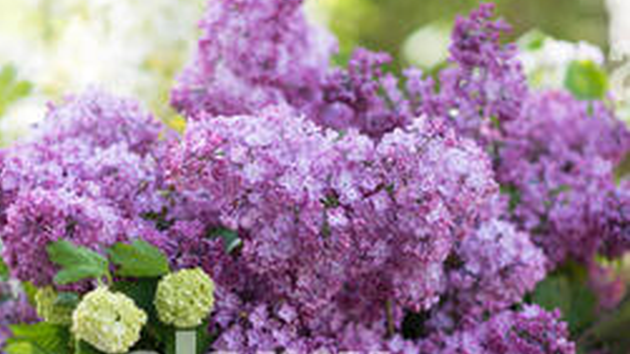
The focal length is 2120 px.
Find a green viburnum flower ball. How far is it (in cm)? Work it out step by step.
Location: (109, 322)
Edge pixels: (74, 312), (141, 330)
Size in pixels = sqrt((141 - 74)**2 + (330 - 312)**2) = 69 px
Actual size ~ 4.4 cm
Depth = focal length * actual size / size in pixels = 2120 * 4.4 / 69 = 135.2 cm
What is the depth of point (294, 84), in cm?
157.3
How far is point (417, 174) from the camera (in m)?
1.343
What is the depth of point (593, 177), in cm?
160.4
